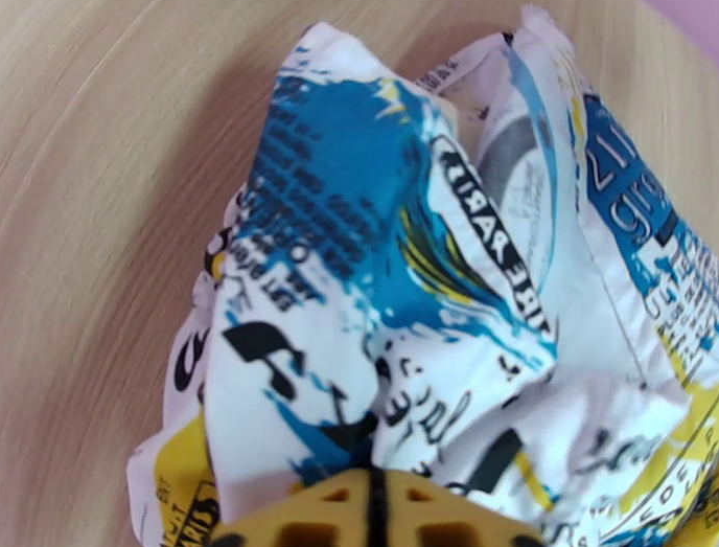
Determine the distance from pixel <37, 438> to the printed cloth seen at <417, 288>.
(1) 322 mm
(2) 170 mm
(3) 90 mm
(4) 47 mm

(2)

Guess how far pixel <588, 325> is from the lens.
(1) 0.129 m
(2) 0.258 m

(1)

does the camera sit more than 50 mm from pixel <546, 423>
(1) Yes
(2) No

(1)

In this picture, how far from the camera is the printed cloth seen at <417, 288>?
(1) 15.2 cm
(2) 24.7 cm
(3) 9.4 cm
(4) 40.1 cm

(3)

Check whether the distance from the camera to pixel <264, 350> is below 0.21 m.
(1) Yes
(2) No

(1)

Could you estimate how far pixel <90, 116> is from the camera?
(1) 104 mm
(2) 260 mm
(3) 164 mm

(3)

